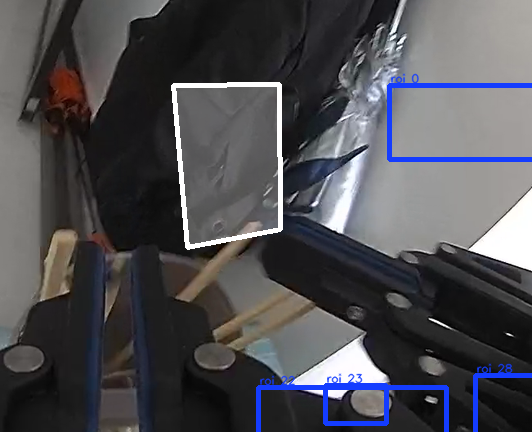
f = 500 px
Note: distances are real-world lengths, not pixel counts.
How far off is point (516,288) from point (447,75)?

29.3 cm

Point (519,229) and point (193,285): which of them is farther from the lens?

point (519,229)

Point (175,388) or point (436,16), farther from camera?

point (436,16)

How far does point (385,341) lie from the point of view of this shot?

13.6 cm

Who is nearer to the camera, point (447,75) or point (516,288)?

point (516,288)

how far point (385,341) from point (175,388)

7.4 cm

